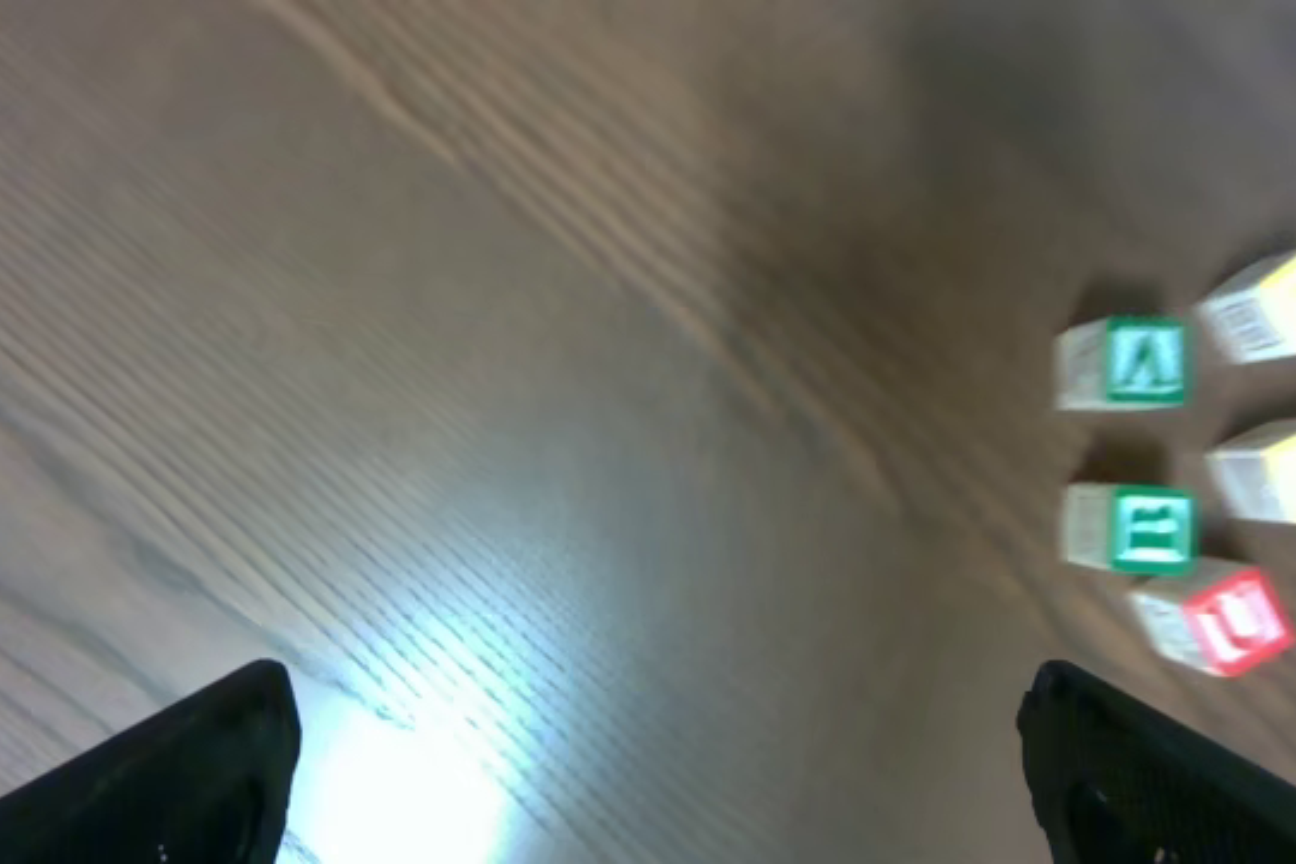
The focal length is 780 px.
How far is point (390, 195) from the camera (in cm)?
30.8
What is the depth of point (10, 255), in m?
0.31
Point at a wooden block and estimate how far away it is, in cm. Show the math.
Position in the image: (1213, 615)
Opposite edges: (1154, 647), (1270, 589)
Span in the image = sqrt((1270 - 1154)**2 + (647 - 589)**2) = 130 px
Actual span ~ 4.4 cm
Depth = focal length * actual span / span in the image = 780 * 4.4 / 130 = 26.4 cm
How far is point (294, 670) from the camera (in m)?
0.30
